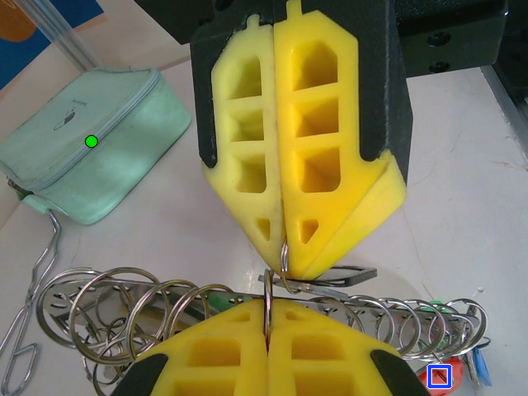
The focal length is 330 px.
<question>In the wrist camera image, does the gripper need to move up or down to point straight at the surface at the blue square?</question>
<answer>Down.</answer>
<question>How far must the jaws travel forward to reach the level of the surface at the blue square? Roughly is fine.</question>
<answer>Approx. 0.04 metres.</answer>
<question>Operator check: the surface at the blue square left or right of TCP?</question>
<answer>Right.</answer>
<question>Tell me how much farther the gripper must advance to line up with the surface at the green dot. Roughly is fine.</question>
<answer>Approx. 0.30 metres.</answer>
